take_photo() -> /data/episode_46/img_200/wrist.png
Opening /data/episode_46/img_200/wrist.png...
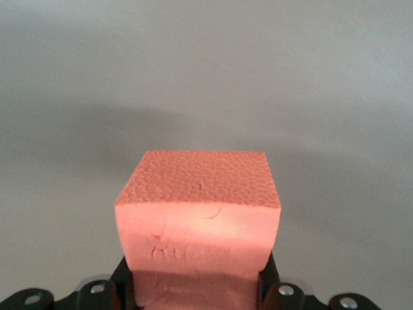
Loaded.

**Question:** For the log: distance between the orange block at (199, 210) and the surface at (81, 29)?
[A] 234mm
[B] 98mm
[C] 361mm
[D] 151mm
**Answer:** [A] 234mm

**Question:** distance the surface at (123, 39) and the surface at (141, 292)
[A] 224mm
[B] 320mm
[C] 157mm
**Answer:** [A] 224mm

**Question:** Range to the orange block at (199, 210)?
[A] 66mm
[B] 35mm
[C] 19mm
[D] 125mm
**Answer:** [D] 125mm

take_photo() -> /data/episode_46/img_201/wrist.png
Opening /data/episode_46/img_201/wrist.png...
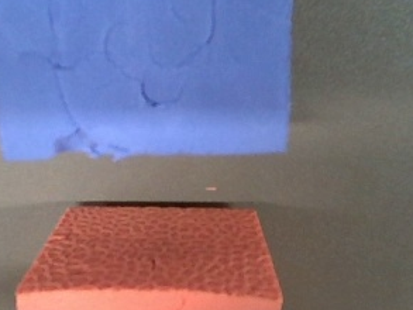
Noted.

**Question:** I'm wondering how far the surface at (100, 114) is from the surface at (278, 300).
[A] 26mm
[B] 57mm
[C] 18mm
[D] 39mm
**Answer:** [B] 57mm

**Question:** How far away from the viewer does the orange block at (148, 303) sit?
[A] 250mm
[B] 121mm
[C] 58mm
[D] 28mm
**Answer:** [B] 121mm

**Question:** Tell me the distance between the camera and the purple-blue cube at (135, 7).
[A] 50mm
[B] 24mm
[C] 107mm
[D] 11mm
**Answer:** [C] 107mm

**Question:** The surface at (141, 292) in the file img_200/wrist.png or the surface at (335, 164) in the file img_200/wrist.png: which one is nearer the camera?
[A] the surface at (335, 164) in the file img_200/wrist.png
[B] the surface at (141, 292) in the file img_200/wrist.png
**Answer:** [B] the surface at (141, 292) in the file img_200/wrist.png

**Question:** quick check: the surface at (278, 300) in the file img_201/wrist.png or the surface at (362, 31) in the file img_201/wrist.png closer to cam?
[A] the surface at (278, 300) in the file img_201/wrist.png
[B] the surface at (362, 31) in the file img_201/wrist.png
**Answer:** [A] the surface at (278, 300) in the file img_201/wrist.png

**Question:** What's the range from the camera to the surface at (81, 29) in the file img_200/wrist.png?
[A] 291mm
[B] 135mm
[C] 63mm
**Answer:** [A] 291mm

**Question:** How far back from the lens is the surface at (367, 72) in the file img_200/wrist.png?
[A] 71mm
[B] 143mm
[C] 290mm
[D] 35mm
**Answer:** [C] 290mm

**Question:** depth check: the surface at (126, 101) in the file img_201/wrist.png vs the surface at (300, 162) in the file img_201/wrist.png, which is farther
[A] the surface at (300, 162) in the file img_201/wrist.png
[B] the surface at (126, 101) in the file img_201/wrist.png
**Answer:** [A] the surface at (300, 162) in the file img_201/wrist.png

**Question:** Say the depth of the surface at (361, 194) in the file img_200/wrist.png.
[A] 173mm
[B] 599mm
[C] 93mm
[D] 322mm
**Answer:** [D] 322mm

